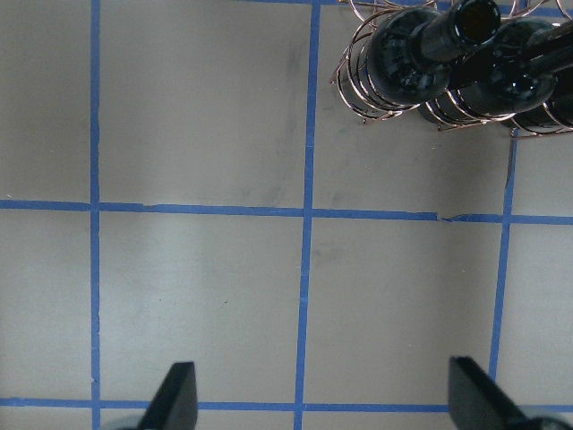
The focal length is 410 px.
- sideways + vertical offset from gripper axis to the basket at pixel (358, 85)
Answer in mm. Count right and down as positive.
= (52, -157)
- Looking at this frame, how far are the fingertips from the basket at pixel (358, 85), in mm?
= 291
